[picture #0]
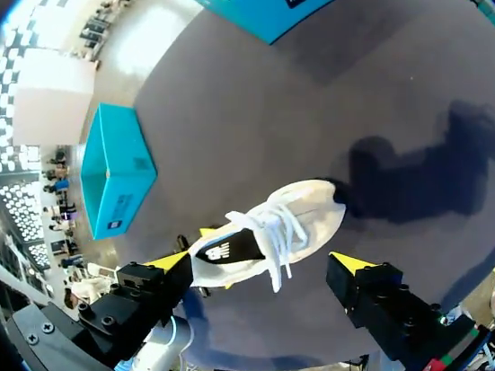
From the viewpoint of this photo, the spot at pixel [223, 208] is 36.0 centimetres away.
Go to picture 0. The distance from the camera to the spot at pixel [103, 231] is 49.1 centimetres.
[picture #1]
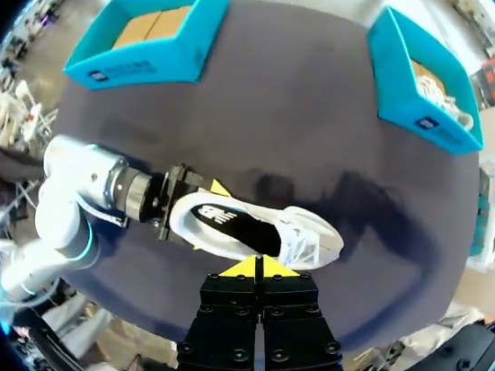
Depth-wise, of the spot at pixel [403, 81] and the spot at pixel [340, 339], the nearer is the spot at pixel [403, 81].
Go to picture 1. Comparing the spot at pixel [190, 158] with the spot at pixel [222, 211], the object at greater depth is the spot at pixel [190, 158].
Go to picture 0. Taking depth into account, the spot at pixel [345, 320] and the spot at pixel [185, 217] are 40.3 centimetres apart.
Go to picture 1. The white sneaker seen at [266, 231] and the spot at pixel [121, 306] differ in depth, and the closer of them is the white sneaker seen at [266, 231].
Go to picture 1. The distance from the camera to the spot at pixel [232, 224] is 30.7 centimetres.
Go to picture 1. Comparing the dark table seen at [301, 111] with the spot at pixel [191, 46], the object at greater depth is the dark table seen at [301, 111].
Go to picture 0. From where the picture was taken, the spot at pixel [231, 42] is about 33.0 centimetres away.
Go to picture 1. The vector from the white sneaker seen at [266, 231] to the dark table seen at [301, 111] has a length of 24.0 centimetres.
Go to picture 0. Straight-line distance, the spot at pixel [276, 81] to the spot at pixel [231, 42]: 16.5 centimetres.
